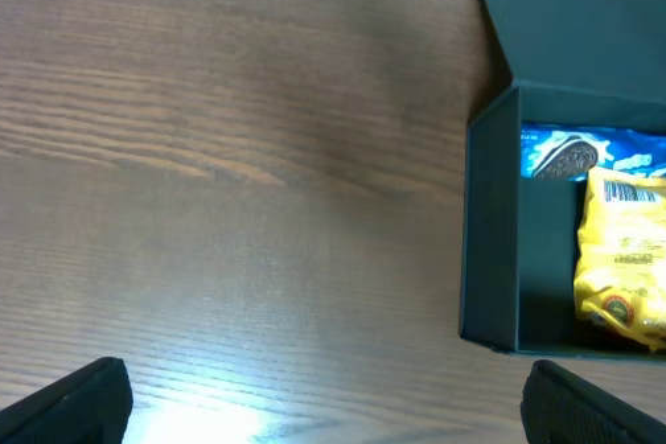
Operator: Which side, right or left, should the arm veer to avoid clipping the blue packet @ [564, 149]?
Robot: left
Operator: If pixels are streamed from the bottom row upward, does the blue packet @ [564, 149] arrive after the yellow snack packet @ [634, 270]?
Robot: yes
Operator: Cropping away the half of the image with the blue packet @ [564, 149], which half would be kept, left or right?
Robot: left
